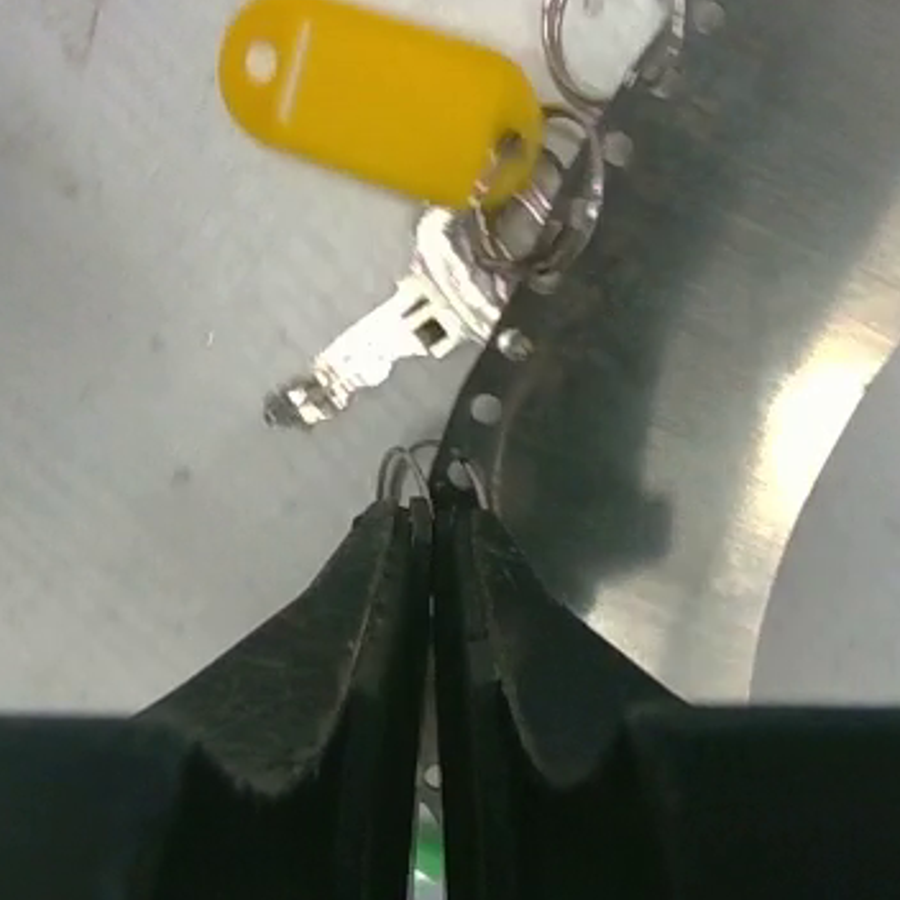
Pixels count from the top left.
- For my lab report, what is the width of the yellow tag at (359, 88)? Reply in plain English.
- The breadth of the yellow tag at (359, 88) is about 0.8 inches.
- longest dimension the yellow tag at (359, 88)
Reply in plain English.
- Lengthwise, the yellow tag at (359, 88) comes in at around 1.8 inches.
